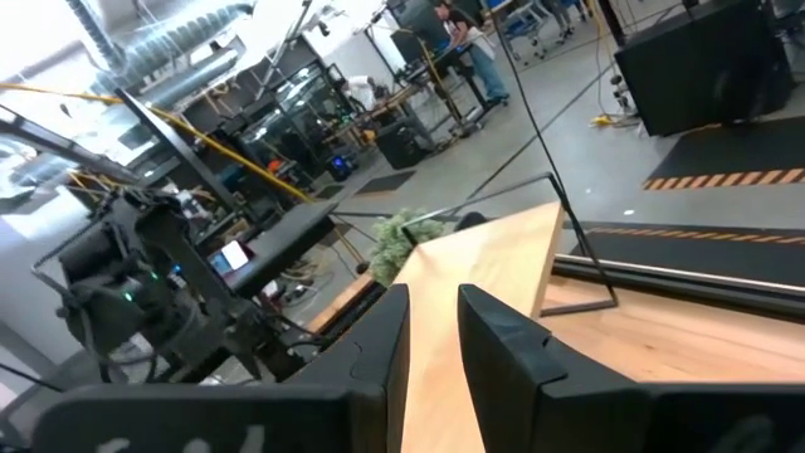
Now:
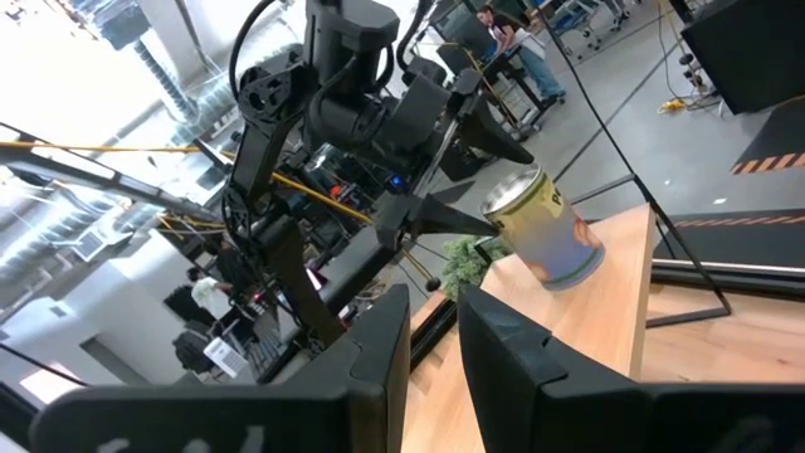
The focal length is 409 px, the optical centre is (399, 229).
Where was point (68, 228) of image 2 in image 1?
out of view
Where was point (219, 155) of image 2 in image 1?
[148, 112]
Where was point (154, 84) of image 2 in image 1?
[72, 22]
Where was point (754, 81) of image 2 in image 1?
[668, 108]
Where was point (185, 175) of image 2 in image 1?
[105, 130]
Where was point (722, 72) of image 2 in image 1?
[644, 96]
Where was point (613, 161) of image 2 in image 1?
[543, 166]
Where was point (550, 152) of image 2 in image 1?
[489, 151]
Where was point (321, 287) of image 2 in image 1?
[247, 261]
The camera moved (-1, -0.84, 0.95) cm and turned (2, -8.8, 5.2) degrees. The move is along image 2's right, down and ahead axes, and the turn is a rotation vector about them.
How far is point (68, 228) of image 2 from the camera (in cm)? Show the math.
Same point in image 1: out of view, so can't triangulate
Depth ≈ 366.8 cm
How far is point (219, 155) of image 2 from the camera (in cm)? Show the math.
Same point in image 1: (148, 112)
Lens distortion: small
Without the rotation = (148, 112) rotated by (-2, 8.8, -5.2) degrees = (221, 154)
Disparity in x = 221 - 219 = 2 px, too small to triangulate
Depth ≈ 104.3 cm
